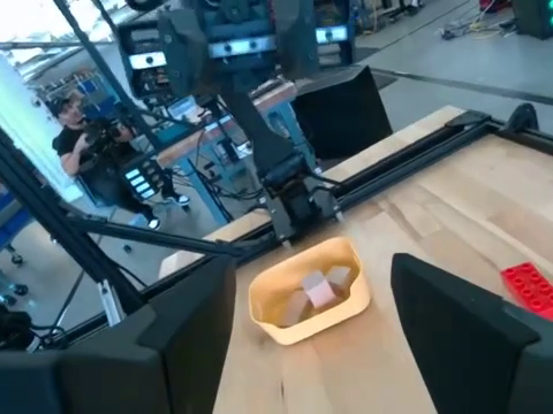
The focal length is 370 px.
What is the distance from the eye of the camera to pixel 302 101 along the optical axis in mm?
2629

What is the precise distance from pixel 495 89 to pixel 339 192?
2548 millimetres

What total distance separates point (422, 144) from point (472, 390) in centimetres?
68.8

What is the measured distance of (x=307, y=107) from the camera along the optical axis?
263.5 cm

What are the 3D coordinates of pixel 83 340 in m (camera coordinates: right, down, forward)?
(-0.365, 0.254, 0.709)

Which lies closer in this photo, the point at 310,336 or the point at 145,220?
the point at 310,336

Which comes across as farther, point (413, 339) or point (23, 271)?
point (23, 271)

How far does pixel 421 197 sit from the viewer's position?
0.602m

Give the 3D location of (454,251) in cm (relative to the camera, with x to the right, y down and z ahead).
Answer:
(23.1, 5.7, 47.6)

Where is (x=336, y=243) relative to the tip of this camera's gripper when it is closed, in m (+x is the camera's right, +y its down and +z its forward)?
(0.071, 0.032, 0.404)

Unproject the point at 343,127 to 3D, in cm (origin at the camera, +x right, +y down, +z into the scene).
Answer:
(47.2, -55.8, 258.2)

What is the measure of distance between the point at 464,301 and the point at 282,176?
57.0cm

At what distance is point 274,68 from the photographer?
30.8cm

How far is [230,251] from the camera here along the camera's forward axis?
67.7 centimetres

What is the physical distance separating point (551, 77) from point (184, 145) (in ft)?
7.846

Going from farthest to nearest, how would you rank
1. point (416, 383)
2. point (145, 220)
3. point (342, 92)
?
1. point (145, 220)
2. point (342, 92)
3. point (416, 383)

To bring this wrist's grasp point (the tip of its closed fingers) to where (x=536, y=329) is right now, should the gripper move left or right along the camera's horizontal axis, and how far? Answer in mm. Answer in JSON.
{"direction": "right", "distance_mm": 31}

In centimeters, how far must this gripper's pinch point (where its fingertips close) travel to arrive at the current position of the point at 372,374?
33.9

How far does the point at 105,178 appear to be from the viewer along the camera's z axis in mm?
2062

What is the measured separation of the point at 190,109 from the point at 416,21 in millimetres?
4495

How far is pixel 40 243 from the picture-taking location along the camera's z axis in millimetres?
4611

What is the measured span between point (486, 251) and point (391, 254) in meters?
0.123

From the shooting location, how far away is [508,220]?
47.5 cm

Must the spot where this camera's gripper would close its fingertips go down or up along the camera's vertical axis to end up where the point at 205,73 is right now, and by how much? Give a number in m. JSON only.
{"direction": "up", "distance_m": 0.119}

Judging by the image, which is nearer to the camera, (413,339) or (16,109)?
(413,339)

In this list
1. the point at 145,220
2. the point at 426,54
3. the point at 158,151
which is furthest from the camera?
the point at 426,54

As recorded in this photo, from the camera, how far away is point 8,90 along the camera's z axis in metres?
4.117
